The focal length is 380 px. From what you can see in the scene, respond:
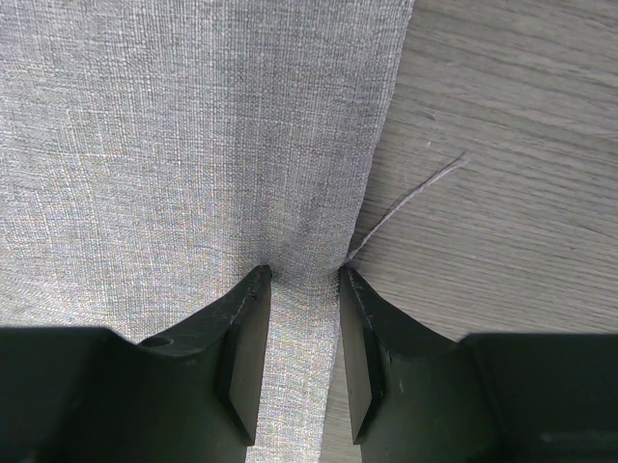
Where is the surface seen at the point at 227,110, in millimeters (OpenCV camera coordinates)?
(-26, -38, 120)

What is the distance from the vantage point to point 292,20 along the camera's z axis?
106 mm

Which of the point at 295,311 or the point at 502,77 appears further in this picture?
the point at 295,311

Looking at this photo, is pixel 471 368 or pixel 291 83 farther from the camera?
pixel 291 83

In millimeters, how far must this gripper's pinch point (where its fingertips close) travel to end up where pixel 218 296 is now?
38

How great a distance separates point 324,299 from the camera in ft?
0.516

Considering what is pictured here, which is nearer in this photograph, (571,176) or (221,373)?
(221,373)

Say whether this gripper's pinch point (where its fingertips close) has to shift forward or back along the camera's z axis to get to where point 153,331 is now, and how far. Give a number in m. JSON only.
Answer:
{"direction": "forward", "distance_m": 0.021}

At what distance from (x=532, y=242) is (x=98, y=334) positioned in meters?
0.145

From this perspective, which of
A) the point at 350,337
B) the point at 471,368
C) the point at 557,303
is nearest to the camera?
the point at 471,368

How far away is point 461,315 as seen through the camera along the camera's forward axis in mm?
159

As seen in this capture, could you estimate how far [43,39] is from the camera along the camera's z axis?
11.1 centimetres

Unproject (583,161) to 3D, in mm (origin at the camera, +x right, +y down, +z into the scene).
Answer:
(89, -23, 122)

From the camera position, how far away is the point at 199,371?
5.3 centimetres

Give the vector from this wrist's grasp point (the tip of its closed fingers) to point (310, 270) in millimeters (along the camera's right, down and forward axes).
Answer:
(3, -2, 1)

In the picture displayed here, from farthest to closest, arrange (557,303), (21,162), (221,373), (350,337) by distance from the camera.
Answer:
(557,303) → (21,162) → (350,337) → (221,373)

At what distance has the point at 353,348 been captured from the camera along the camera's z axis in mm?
98

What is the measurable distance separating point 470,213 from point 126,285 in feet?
0.457

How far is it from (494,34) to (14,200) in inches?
6.72

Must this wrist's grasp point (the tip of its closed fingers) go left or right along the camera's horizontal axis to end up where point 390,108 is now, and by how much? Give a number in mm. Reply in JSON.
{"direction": "right", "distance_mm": 28}

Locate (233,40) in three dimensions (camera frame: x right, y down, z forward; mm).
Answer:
(-22, -55, 109)

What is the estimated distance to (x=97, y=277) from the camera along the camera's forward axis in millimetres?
156

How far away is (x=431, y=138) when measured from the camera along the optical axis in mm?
121

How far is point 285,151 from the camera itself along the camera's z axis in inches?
4.97

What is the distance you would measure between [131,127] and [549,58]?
12.9 centimetres

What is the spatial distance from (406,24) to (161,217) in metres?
0.104

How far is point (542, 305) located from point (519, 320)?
11mm
